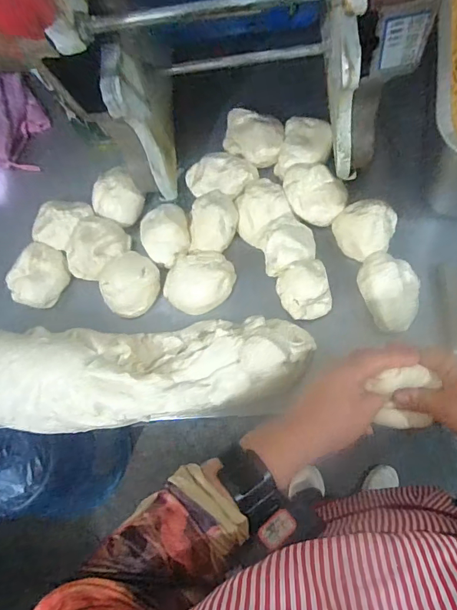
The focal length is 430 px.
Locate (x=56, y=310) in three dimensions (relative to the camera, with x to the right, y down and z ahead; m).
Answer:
(-0.219, 0.013, 0.600)

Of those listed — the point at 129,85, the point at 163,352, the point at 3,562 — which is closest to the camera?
the point at 129,85

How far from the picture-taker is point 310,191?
0.51 meters

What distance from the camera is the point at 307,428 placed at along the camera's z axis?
343 mm

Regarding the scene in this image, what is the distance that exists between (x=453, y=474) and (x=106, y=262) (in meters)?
1.07

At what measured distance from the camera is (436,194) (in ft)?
1.67

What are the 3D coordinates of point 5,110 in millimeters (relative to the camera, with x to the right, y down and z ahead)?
(-297, -257, 679)

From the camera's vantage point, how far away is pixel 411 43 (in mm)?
355

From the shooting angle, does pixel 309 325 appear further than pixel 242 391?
Yes

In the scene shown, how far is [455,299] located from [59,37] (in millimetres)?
439

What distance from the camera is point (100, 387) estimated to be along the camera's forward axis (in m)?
0.48

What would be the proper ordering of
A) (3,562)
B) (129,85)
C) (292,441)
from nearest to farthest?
(292,441) < (129,85) < (3,562)

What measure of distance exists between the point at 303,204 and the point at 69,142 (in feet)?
1.25

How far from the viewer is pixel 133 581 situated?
0.28 meters

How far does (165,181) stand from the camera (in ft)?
1.80

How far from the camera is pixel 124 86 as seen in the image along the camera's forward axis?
1.460ft

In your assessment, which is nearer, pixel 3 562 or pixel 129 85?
pixel 129 85

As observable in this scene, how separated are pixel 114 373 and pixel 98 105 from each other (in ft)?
0.84

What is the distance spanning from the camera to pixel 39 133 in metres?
0.69

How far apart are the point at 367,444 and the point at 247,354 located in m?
0.92

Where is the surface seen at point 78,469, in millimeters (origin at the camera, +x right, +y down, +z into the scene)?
(-379, 428, 1107)

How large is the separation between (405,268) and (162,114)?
13.10 inches
